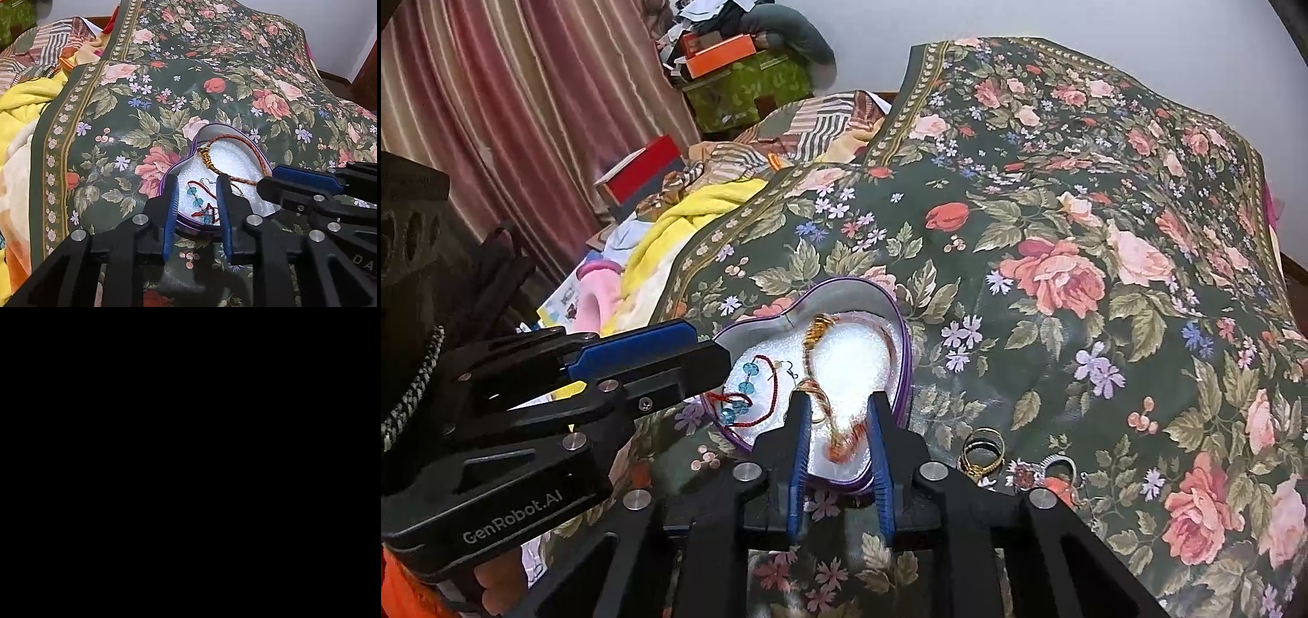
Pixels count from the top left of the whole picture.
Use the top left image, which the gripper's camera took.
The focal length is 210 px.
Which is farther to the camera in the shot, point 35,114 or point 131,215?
point 35,114

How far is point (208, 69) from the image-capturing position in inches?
10.56

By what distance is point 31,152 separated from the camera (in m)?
0.180

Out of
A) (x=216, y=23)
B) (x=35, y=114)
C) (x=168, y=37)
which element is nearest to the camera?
(x=35, y=114)

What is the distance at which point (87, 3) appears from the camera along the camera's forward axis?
1.051m

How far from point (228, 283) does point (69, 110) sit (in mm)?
236

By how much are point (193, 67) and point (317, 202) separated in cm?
23.8

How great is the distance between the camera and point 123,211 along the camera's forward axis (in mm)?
159

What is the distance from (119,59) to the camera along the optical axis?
1.277 ft

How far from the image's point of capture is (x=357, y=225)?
70 millimetres

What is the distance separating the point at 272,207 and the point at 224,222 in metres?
0.084

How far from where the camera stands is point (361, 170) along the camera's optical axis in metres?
0.117

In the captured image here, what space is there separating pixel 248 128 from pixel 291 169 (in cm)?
9.1

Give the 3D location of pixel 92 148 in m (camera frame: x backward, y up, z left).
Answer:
(-0.181, 0.002, 0.091)

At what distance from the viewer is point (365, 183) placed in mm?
106

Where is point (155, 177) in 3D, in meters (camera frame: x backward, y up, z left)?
(-0.179, -0.021, 0.029)

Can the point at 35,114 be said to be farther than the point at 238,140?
Yes
